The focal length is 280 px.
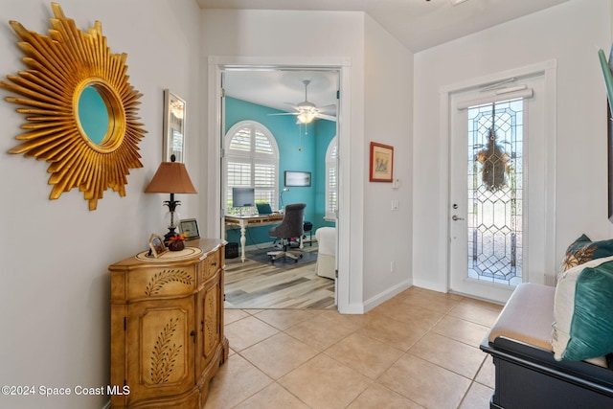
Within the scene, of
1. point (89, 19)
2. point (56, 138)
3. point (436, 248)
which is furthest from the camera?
point (436, 248)

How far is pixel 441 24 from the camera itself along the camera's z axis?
121 inches

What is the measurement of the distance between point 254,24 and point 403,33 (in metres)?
1.73

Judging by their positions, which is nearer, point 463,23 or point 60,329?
point 60,329

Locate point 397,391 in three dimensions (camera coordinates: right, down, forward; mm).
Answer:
(564, 1165, 1748)

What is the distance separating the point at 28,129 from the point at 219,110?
178 centimetres

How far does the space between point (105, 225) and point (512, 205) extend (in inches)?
144

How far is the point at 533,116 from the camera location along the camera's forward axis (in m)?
2.89

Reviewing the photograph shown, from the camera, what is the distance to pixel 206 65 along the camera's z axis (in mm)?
2732

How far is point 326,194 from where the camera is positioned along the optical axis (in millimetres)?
7359

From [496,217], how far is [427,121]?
1418 mm

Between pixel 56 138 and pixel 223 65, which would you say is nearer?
pixel 56 138

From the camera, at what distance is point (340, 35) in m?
2.84

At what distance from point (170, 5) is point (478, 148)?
3.35 metres

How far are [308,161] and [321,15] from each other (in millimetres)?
4586

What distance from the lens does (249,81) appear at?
4820 millimetres

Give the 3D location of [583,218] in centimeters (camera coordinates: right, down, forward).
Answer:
(256, 13, 259)

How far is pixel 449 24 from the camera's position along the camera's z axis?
306cm

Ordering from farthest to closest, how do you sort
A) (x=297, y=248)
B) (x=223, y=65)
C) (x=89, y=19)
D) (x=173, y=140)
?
(x=297, y=248), (x=223, y=65), (x=173, y=140), (x=89, y=19)

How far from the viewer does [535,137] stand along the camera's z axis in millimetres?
2875

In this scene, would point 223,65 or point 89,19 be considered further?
point 223,65

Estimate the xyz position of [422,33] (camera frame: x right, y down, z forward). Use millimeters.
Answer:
(1342, -1977, 3232)

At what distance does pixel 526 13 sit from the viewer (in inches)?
113
